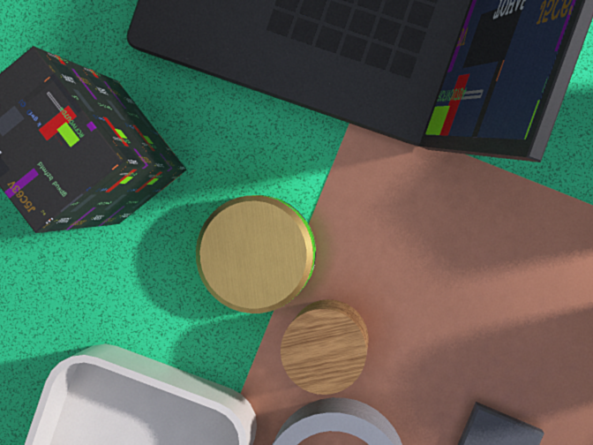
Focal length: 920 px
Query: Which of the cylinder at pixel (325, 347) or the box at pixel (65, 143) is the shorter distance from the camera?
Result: The box
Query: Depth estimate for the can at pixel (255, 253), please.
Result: Approximately 65.4 centimeters
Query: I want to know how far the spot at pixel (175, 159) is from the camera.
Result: Approximately 68.0 centimeters
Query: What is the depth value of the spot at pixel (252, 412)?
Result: Approximately 68.8 centimeters
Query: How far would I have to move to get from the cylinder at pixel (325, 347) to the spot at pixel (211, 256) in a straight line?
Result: Approximately 10.5 centimeters
